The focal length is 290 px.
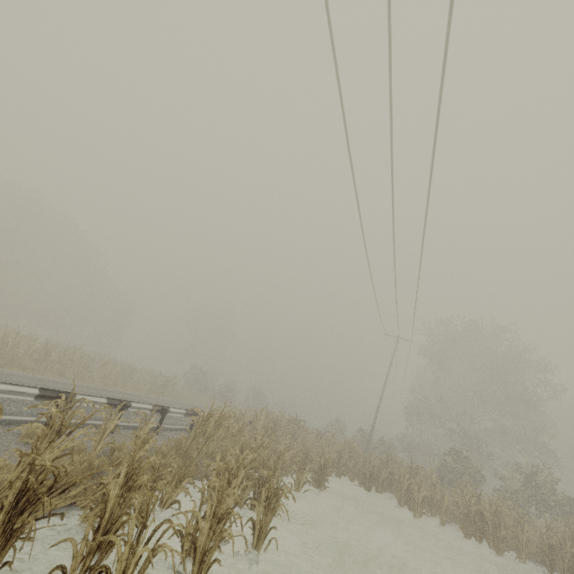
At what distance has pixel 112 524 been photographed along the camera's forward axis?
342 centimetres

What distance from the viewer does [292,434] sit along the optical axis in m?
16.6

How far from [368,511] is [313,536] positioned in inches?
201

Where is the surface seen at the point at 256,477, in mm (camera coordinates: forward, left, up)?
(7891, 826, -5240)

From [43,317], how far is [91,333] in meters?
10.4

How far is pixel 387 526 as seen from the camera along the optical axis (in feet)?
36.0

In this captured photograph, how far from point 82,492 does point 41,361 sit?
51.0ft

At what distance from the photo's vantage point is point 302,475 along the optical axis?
10.2m

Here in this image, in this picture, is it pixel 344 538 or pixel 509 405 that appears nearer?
pixel 344 538

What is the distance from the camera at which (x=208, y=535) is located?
429 cm

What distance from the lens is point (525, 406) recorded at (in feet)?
80.4

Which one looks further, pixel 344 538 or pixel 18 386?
pixel 344 538

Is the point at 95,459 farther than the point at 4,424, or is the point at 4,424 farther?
the point at 4,424

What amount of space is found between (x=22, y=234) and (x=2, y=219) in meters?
6.73

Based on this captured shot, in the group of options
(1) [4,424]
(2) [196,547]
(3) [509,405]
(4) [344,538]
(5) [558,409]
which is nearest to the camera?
(2) [196,547]

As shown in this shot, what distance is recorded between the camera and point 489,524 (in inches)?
427

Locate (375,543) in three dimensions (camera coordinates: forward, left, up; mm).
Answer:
(9281, -2857, -8310)

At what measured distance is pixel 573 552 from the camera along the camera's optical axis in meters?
9.94

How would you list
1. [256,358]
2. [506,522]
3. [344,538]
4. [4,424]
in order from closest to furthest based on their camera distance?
[4,424] → [344,538] → [506,522] → [256,358]
